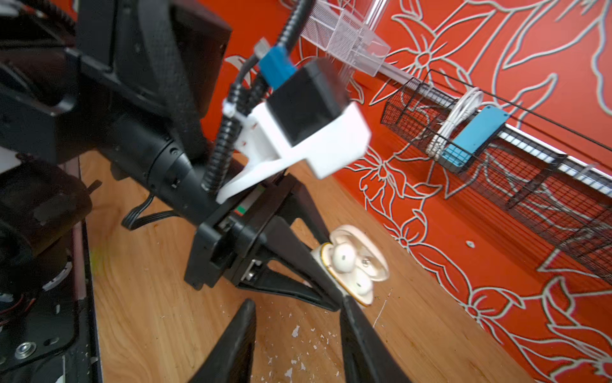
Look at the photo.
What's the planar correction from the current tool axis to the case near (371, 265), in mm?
Right by 54 mm / down by 37 mm.
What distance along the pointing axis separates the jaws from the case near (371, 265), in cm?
~6.0 cm.
